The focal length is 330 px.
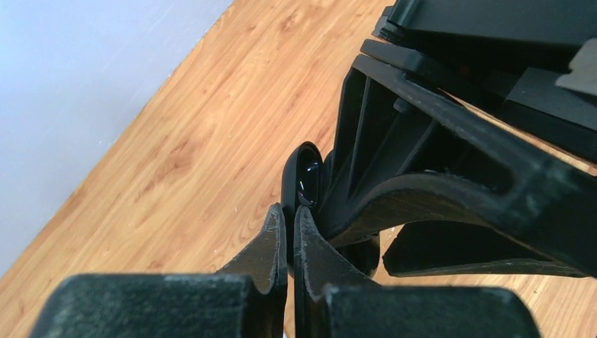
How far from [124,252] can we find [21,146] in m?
0.22

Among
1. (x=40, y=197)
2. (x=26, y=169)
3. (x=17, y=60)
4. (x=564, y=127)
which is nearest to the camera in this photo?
(x=564, y=127)

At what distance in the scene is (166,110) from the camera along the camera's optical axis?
594 mm

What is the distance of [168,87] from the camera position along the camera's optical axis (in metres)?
0.61

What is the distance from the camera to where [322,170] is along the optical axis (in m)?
0.16

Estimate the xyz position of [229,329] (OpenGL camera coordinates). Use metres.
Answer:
(-0.006, -0.015, -0.030)

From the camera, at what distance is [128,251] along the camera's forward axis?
501mm

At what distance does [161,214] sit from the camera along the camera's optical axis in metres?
0.51

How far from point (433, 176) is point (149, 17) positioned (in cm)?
60.4

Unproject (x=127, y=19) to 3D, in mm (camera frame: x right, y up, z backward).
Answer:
(-273, 238, -522)

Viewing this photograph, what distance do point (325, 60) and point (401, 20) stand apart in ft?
1.48

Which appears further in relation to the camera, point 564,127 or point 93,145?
point 93,145

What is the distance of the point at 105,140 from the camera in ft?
1.92

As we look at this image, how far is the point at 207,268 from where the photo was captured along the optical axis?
45.4 cm

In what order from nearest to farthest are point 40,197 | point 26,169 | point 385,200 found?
point 385,200 < point 26,169 < point 40,197

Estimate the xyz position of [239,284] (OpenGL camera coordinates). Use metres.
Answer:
(-0.006, -0.012, -0.034)

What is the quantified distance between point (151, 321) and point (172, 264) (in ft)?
1.60

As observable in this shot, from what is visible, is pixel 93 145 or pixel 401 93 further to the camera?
pixel 93 145

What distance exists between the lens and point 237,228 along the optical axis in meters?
0.46

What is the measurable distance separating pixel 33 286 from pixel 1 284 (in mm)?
73

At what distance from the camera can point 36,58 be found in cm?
45.2

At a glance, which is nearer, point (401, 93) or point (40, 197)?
point (401, 93)

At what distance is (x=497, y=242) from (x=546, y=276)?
12.55 inches
